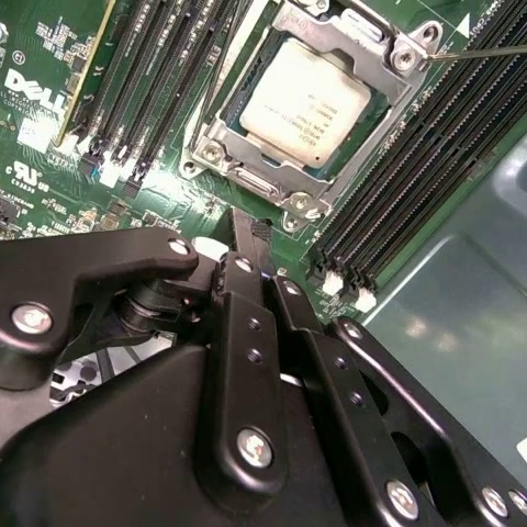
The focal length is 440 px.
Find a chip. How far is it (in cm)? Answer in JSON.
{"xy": [304, 107], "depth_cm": 17.5}
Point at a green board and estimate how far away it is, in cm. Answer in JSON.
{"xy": [17, 165], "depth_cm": 19.8}
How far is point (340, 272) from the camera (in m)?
0.208
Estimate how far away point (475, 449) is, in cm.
9.4
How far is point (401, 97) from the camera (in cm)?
17.0
